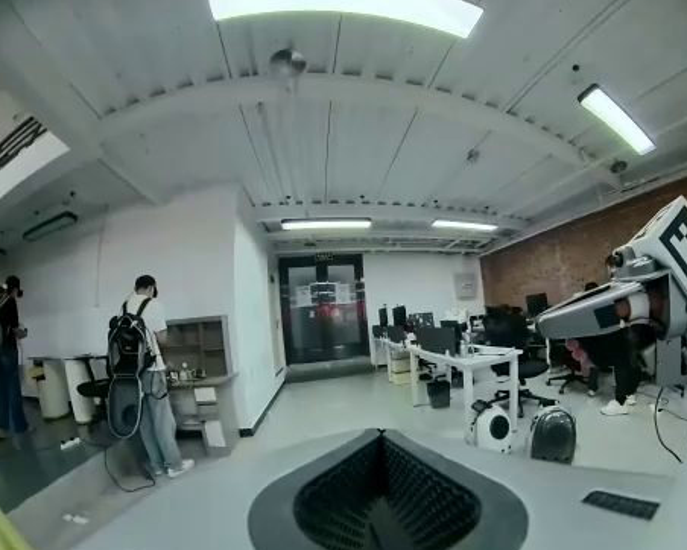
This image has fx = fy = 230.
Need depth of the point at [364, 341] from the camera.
Its depth is about 488.8 cm.
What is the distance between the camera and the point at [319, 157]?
240.8 cm or so.
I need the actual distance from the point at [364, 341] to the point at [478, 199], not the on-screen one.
About 357.7 cm.
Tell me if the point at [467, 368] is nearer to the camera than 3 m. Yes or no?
yes
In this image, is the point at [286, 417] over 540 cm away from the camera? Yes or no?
no
